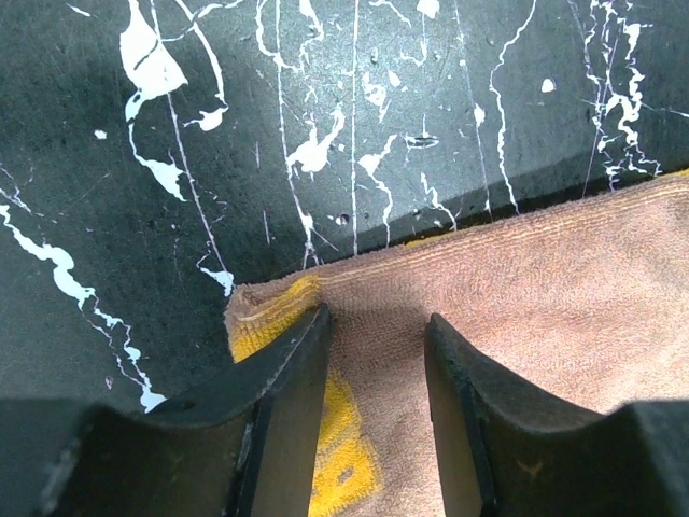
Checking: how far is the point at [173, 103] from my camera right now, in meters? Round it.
About 0.13 meters
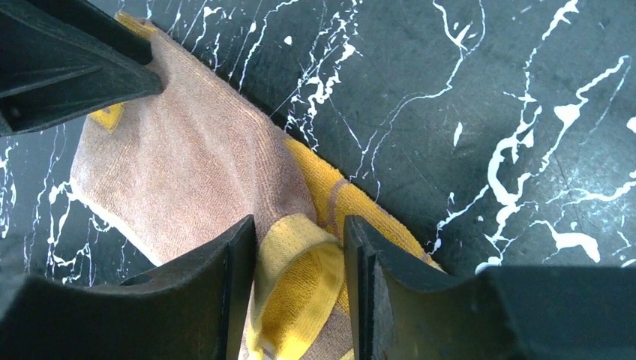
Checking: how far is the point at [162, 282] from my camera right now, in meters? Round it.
About 0.07 meters
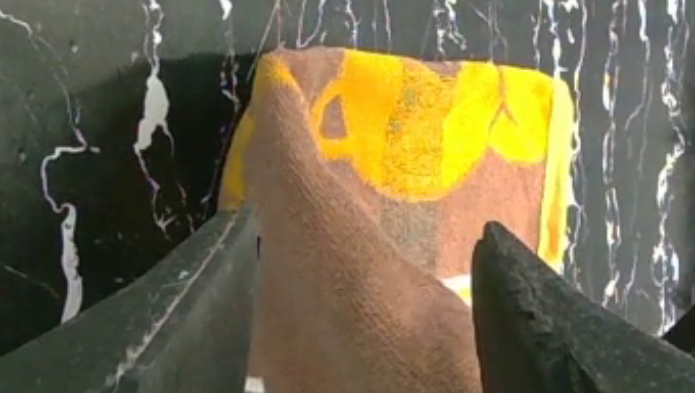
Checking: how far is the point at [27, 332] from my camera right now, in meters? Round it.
About 0.30 meters
